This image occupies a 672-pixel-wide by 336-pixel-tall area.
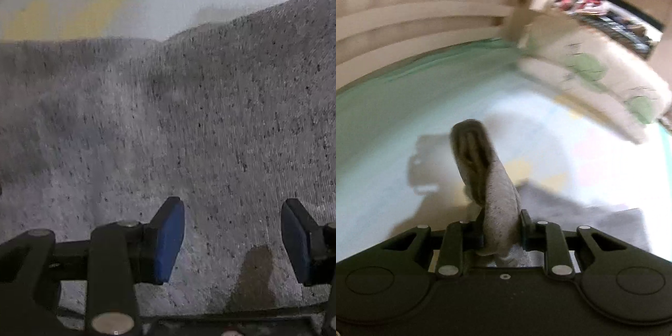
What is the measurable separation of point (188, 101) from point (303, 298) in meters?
0.097

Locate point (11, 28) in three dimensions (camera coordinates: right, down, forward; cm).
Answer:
(-13.8, -11.5, 32.4)

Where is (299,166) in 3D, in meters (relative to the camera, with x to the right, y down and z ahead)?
(0.051, 0.000, 0.154)

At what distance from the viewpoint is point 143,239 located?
0.103 m

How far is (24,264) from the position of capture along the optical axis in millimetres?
79

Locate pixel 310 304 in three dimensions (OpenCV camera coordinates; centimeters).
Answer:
(5.1, 5.2, 14.0)

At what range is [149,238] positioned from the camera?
10.3cm

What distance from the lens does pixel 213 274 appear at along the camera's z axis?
0.497ft

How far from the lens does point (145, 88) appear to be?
0.641 feet

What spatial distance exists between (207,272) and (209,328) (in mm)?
93

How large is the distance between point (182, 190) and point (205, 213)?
1.5 cm

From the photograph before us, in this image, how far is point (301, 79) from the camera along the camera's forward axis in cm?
16.6

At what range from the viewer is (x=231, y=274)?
0.149 meters

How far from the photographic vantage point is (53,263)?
0.298 feet

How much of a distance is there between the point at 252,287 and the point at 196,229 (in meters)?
0.031

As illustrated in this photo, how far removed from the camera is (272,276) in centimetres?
14.4
